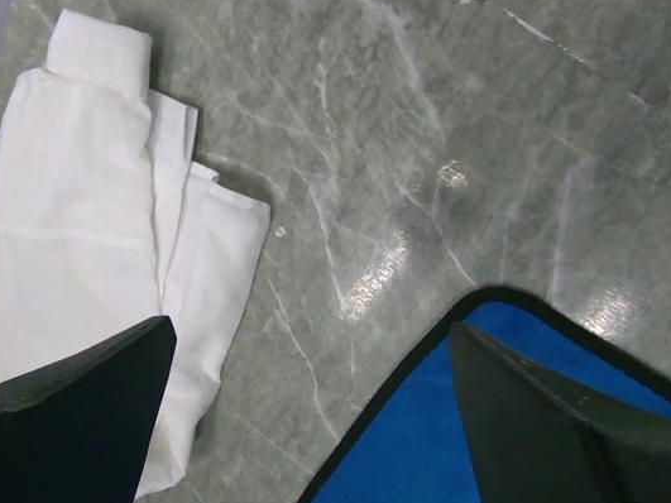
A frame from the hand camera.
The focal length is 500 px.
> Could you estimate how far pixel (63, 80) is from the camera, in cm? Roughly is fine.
32
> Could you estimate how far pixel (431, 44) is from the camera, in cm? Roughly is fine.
28
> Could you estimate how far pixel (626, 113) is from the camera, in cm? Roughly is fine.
26
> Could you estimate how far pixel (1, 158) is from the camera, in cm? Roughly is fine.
35
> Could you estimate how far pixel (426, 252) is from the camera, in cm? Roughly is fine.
30
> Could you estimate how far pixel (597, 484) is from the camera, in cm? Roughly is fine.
7
